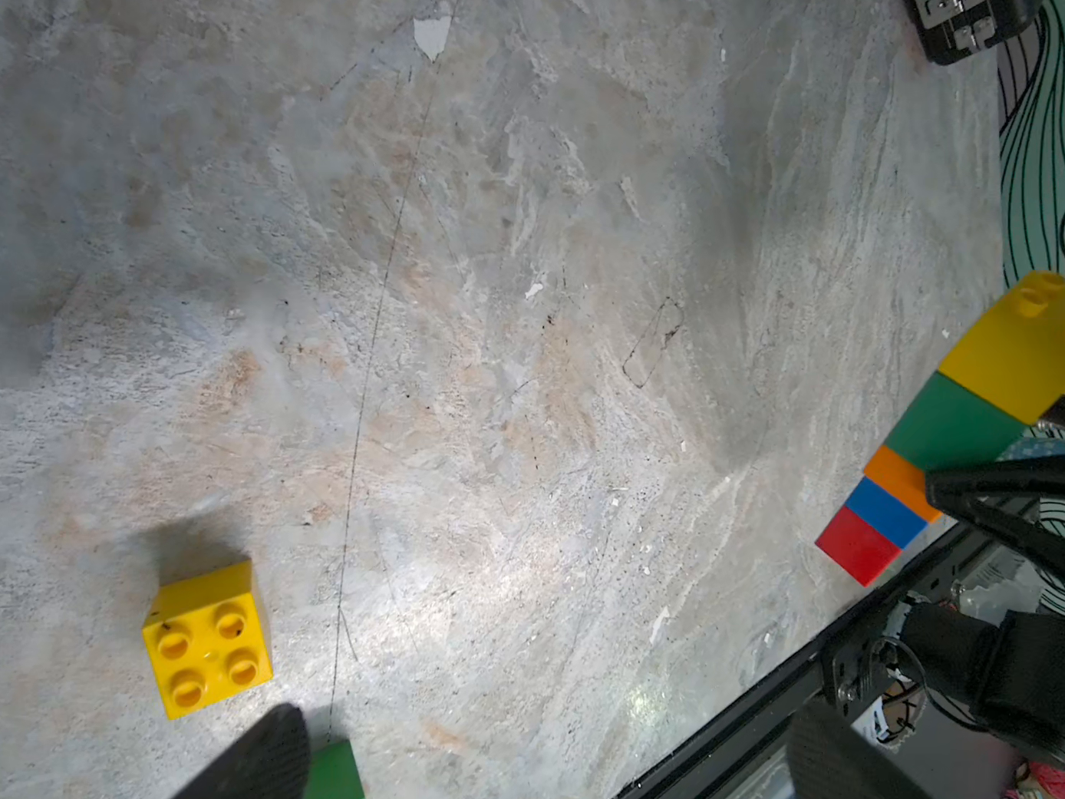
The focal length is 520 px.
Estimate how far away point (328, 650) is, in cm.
23.0
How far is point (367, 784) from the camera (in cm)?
24.3
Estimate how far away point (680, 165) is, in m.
0.308
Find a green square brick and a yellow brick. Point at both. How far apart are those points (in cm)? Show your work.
Green square brick: at (953, 431), depth ≈ 19.6 cm
Yellow brick: at (201, 626), depth ≈ 17.2 cm
Offset in the image plane ≈ 27.7 cm
Depth offset = 19.6 − 17.2 = 2.4 cm
Total distance = √(offset in the image plane² + depth offset²) = √(27.7² + 2.4²) = 27.8 cm
